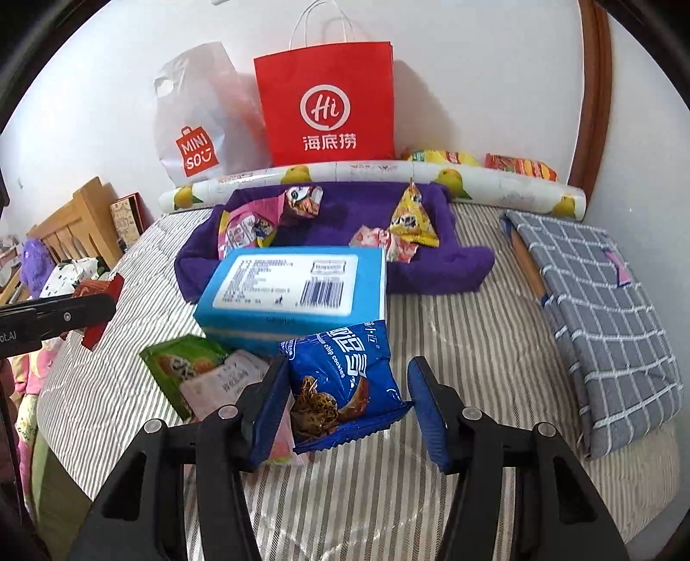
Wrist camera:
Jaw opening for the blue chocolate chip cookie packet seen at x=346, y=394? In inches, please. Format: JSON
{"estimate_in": 1.7}

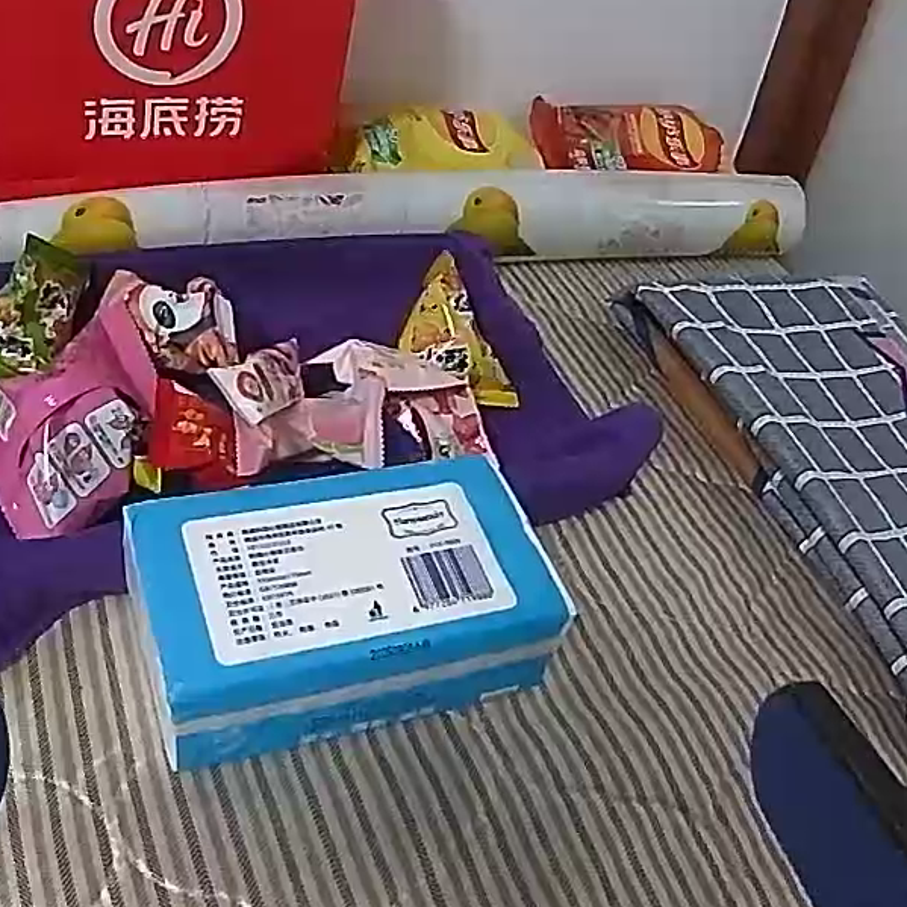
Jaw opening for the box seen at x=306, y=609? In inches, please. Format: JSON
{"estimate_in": 3.8}

